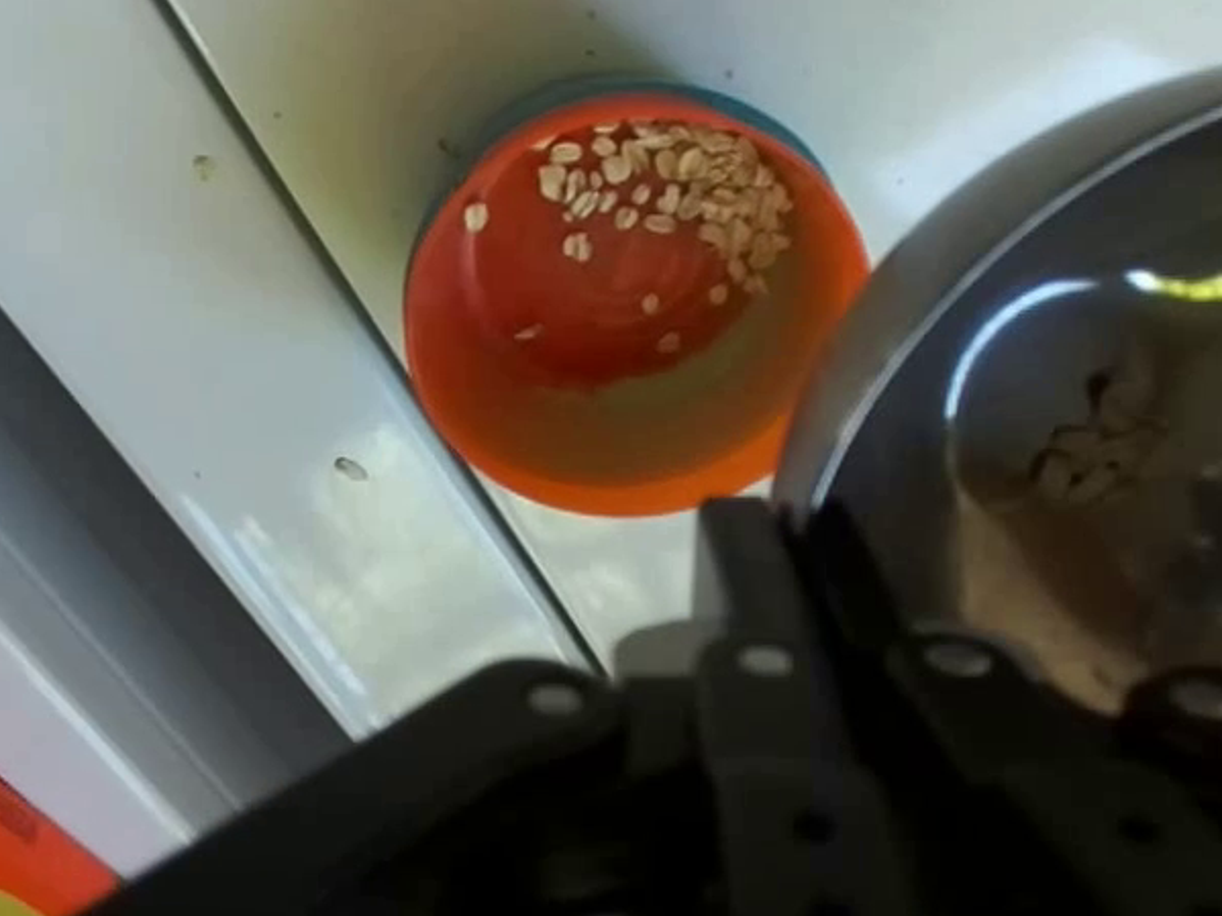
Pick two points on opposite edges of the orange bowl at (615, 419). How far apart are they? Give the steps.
True span ≈ 11.6 cm
Opposite edges: (527, 497), (721, 97)
Apparent span = √((721 − 527)² + (497 − 97)²) = 445 px
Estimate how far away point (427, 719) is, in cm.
11.8
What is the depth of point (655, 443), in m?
0.425
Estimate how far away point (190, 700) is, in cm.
57.7
